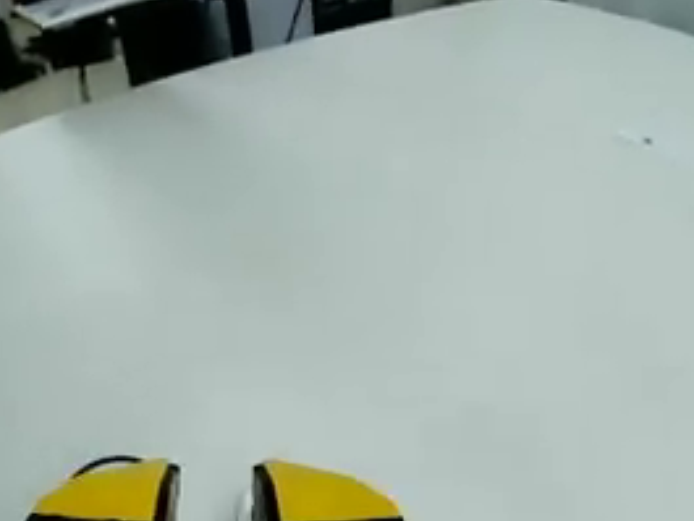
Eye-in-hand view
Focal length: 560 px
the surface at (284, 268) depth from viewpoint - 31.3 centimetres
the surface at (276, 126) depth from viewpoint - 47.2 centimetres
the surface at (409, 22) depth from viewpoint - 79.2 centimetres
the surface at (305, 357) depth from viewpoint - 26.0 centimetres
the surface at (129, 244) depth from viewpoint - 32.8 centimetres
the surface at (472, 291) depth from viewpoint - 29.8 centimetres
